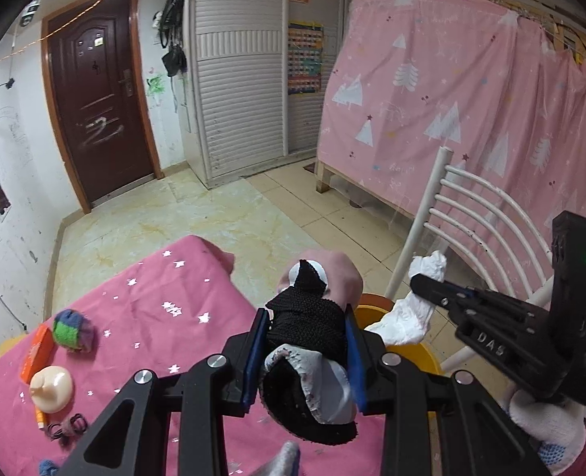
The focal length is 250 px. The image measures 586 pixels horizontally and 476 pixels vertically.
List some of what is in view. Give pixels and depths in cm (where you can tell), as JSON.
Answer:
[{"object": "orange box", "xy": [36, 351]}, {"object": "pink tablecloth", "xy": [161, 301], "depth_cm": 25.4}, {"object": "multicoloured cloth ball", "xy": [73, 329]}, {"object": "yellow bin", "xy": [419, 351], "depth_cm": 31.9}, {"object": "small blue scrap", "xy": [48, 470]}]

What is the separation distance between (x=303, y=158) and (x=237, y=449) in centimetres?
231.2

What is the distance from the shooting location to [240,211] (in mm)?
1649

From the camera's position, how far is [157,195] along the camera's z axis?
1.869 meters

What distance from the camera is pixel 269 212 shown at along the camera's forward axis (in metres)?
1.633

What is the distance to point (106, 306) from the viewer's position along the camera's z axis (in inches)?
9.49

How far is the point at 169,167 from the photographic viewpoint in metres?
2.130

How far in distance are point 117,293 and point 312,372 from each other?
0.979 feet

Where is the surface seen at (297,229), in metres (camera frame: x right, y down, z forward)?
(0.027, -0.050, 1.508)

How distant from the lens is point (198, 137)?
5.218ft

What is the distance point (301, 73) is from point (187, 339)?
84.43 inches

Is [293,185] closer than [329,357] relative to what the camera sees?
No

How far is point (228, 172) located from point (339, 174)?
902 millimetres

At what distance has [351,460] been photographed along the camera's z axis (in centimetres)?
13.4

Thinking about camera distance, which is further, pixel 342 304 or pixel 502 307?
pixel 502 307

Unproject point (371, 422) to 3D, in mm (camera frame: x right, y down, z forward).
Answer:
(70, 167, 171)

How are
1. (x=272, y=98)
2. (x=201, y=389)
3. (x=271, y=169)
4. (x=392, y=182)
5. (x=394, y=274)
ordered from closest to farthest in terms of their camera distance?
(x=201, y=389) < (x=394, y=274) < (x=392, y=182) < (x=272, y=98) < (x=271, y=169)

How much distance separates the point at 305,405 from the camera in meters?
0.072
